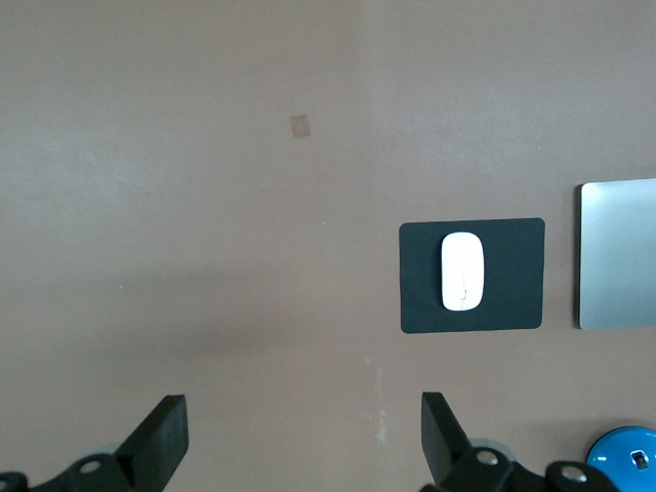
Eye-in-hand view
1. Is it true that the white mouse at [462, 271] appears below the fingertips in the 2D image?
no
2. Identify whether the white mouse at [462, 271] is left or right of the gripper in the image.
right
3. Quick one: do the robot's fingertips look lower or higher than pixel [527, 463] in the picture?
higher
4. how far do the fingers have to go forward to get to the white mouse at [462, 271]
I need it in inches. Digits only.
15.6
